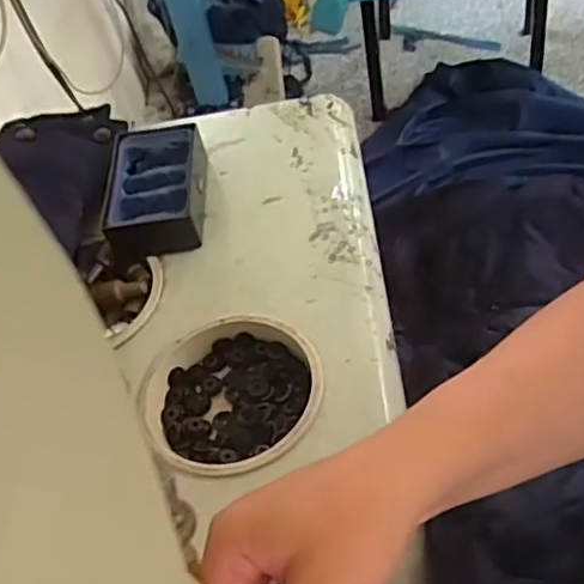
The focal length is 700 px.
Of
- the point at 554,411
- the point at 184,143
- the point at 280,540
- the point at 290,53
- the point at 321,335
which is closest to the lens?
the point at 280,540

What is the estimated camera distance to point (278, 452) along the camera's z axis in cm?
37.6

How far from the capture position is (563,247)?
123.8 cm

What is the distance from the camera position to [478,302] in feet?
4.07

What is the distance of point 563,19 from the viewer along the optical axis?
1.88 metres

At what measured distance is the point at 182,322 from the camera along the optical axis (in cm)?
44.4

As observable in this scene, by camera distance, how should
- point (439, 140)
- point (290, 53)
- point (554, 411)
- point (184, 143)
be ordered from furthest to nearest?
point (290, 53)
point (439, 140)
point (184, 143)
point (554, 411)

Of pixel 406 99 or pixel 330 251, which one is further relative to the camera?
pixel 406 99

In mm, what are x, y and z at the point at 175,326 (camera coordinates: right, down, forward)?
(-71, 22, 443)

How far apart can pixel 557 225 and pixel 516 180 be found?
0.24 metres

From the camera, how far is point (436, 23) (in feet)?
6.37

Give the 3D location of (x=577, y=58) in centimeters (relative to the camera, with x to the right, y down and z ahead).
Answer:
(71.0, -58.0, 176.4)

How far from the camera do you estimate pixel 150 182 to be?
510 mm

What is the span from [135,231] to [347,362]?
17.3 centimetres

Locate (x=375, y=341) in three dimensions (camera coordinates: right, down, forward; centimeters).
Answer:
(5.0, 3.0, 41.9)

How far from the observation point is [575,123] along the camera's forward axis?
1488 mm

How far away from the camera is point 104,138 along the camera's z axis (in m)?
0.56

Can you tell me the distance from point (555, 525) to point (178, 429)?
223 millimetres

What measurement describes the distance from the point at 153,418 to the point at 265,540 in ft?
0.57

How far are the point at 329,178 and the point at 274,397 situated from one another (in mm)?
173

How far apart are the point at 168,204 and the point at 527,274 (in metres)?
0.90

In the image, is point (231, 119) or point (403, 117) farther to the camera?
point (403, 117)

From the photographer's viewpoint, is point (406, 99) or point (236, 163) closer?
point (236, 163)
